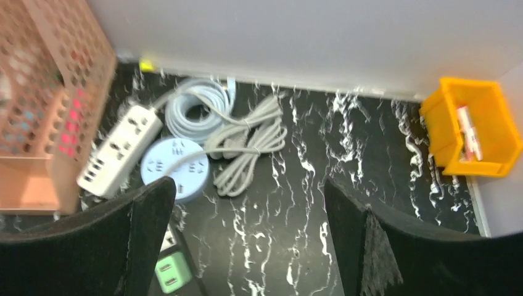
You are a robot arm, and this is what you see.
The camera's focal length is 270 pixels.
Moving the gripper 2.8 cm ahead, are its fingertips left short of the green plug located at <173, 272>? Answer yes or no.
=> no
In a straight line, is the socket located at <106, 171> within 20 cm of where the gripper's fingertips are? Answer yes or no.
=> no
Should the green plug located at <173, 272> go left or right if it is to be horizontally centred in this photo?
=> right
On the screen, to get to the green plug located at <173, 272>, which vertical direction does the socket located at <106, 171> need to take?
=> down
